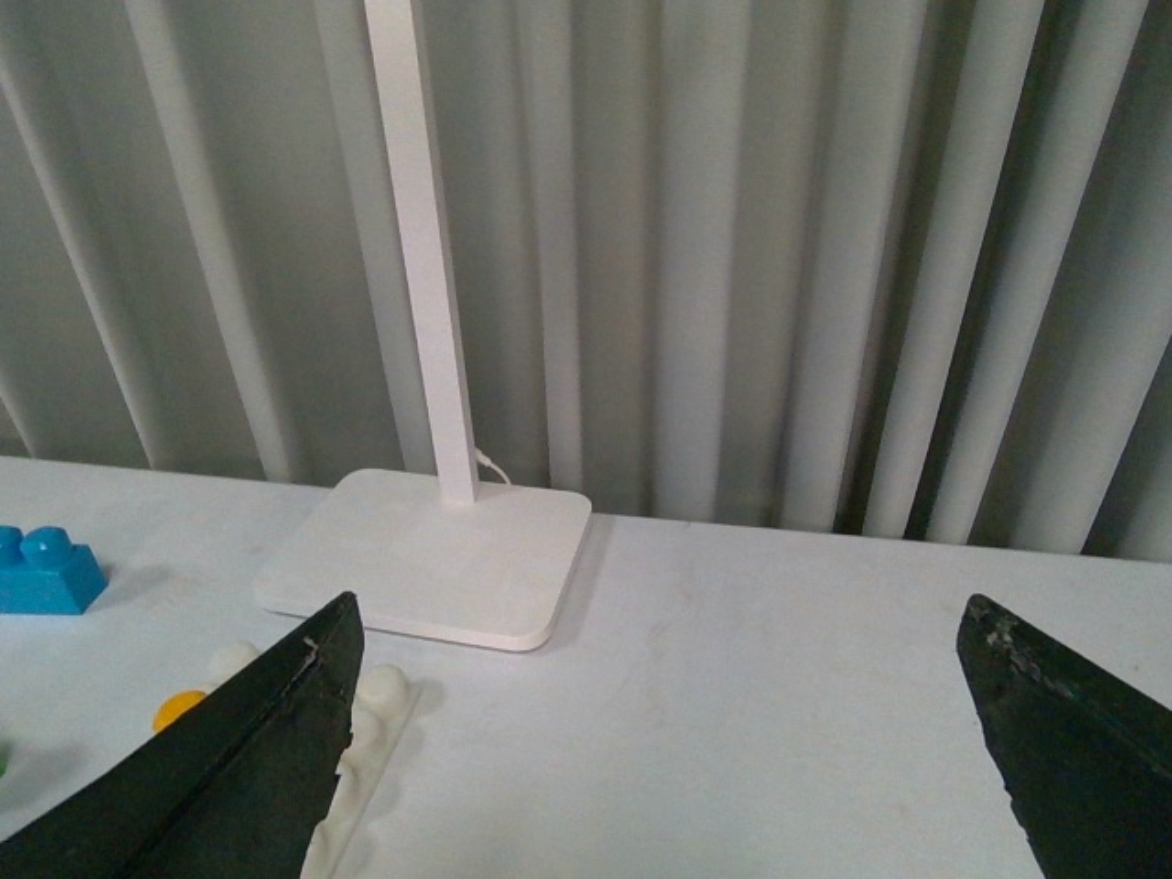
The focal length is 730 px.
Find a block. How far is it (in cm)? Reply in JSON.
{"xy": [50, 575], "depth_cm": 46.3}
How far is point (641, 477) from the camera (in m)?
0.626
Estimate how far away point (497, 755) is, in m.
0.388
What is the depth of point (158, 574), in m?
0.518
